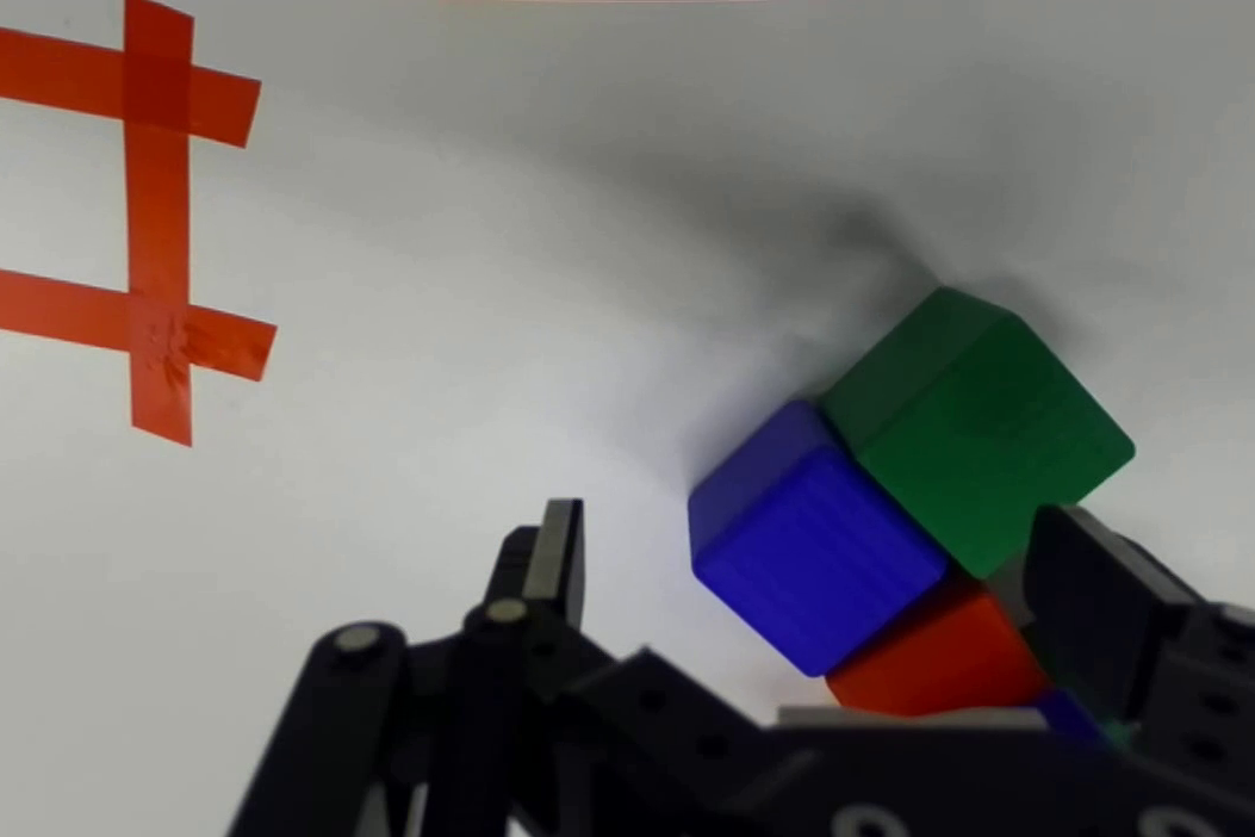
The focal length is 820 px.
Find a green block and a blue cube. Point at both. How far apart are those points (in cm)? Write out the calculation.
Green block: at (970, 421), depth ≈ 19.7 cm
Blue cube: at (817, 558), depth ≈ 20.9 cm
Difference in the image plane ≈ 4.9 cm
Depth difference = 20.9 − 19.7 = 1.2 cm
Total distance = √(difference in the image plane² + depth difference²) = √(4.9² + 1.2²) = 5.0 cm
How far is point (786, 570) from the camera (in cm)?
21.0
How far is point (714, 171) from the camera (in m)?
0.23
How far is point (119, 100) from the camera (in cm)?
22.6
